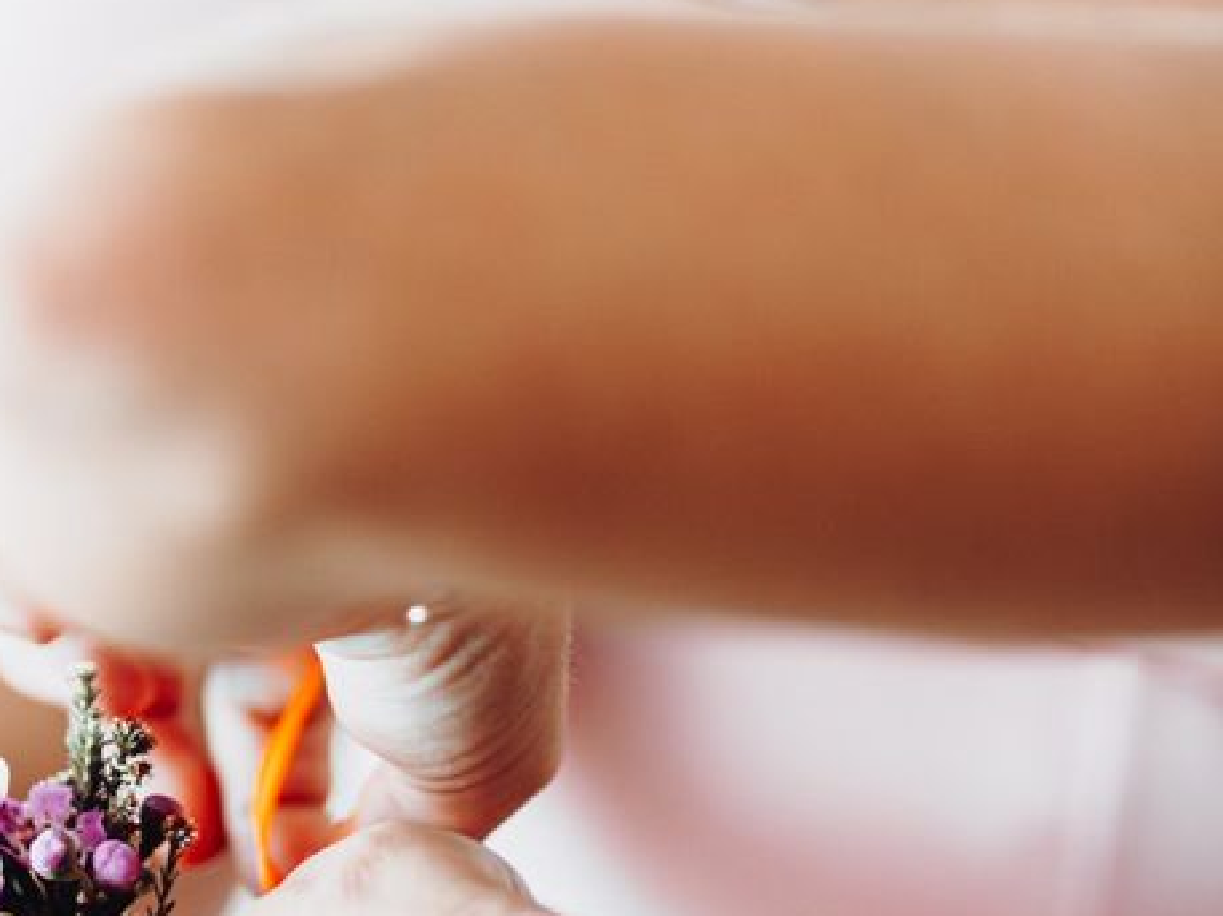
### Find the distance between the orange ribbon at pixel (284, 762) and the camera. Give it in inches.
19.7 inches.

